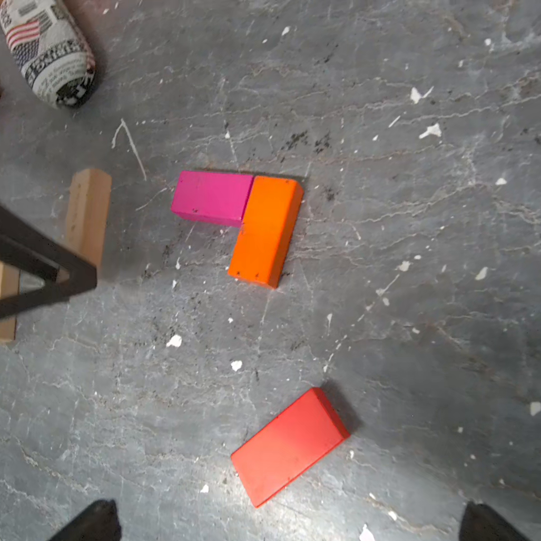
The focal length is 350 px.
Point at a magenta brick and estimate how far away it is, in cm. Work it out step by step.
Position in the image: (209, 198)
Edge pixels: (208, 222), (215, 172)
Size in the image = √((215 − 208)² + (222 − 172)²) = 50 px
True size ≈ 3.1 cm
Depth = focal length × true size / size in the image = 350 × 3.1 / 50 = 21.7 cm
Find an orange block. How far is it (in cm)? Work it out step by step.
Position in the image: (276, 194)
Edge pixels: (252, 281), (280, 178)
Size in the image = √((280 − 252)² + (281 − 178)²) = 107 px
True size ≈ 6.0 cm
Depth = focal length × true size / size in the image = 350 × 6.0 / 107 = 19.6 cm
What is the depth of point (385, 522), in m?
0.173
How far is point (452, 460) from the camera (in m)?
0.167
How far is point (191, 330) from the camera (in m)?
0.237
